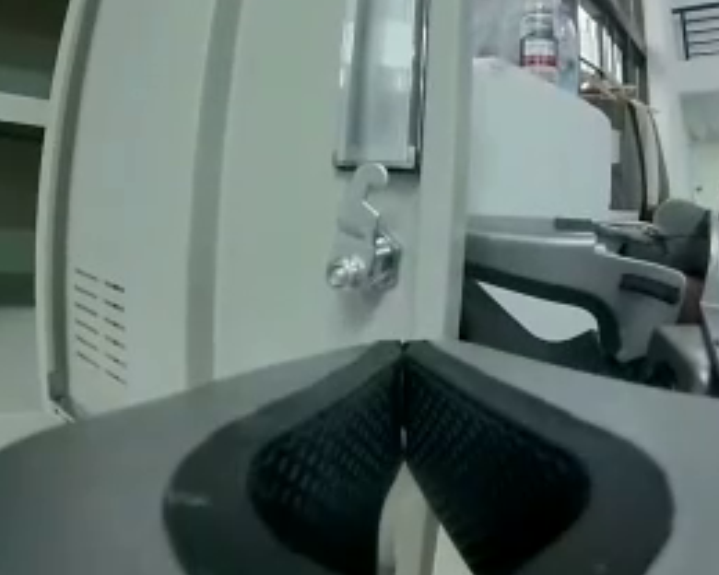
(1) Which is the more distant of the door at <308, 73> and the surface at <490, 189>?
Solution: the surface at <490, 189>
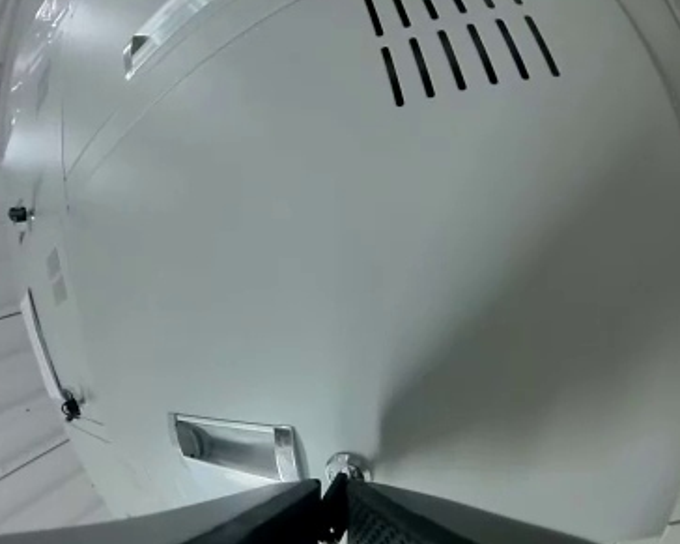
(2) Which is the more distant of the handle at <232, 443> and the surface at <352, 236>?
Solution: the handle at <232, 443>
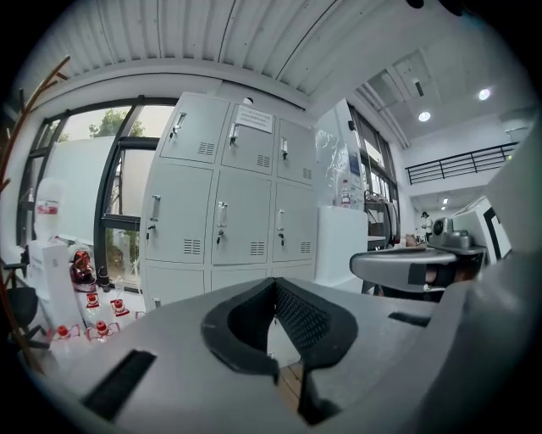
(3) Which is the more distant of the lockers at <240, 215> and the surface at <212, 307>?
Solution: the lockers at <240, 215>
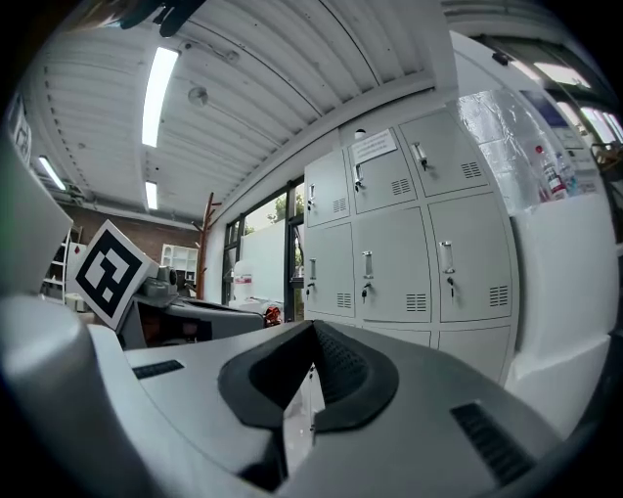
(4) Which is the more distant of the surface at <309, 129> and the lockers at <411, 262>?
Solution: the surface at <309, 129>
